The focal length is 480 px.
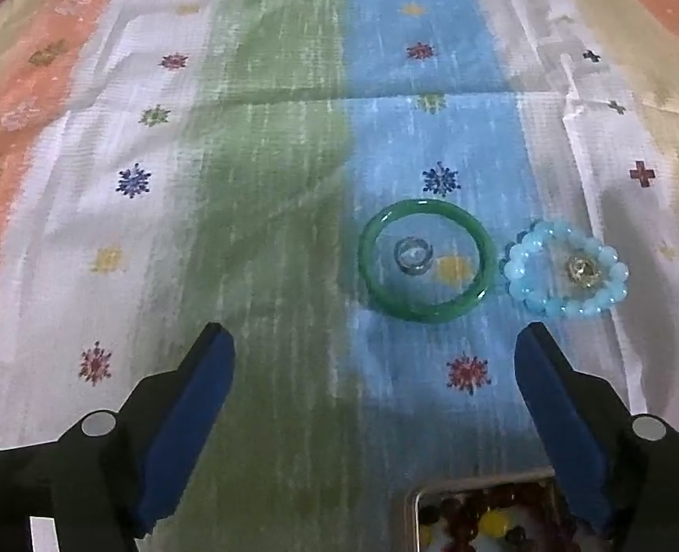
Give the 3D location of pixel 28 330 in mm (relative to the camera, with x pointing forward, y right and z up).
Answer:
(227, -174, -36)

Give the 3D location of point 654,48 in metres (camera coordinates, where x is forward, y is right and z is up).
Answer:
(0.322, 0.280, 0.195)

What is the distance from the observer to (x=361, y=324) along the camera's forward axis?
9.37 inches

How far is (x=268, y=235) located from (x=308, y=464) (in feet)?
0.401

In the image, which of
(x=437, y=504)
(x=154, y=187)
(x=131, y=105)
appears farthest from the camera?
(x=131, y=105)

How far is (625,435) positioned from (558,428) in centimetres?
1.8

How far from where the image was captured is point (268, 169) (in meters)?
0.278

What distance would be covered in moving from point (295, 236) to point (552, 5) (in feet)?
1.017

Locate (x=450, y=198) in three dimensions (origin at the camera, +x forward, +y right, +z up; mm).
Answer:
(268, 64, 44)

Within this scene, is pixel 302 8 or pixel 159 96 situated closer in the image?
pixel 159 96

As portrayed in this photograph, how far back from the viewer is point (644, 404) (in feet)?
0.698

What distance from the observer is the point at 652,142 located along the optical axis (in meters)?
0.276

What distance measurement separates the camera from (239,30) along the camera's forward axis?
1.079 ft

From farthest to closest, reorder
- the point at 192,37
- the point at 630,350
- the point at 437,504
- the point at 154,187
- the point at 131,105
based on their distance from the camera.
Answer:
the point at 192,37
the point at 131,105
the point at 154,187
the point at 630,350
the point at 437,504

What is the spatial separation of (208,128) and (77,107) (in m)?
0.111

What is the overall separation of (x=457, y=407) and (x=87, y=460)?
179mm

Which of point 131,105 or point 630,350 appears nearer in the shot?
point 630,350

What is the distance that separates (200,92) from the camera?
30.4 cm

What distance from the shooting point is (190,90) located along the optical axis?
30.5 centimetres

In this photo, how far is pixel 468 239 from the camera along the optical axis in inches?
10.14

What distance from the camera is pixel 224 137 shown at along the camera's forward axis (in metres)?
0.287
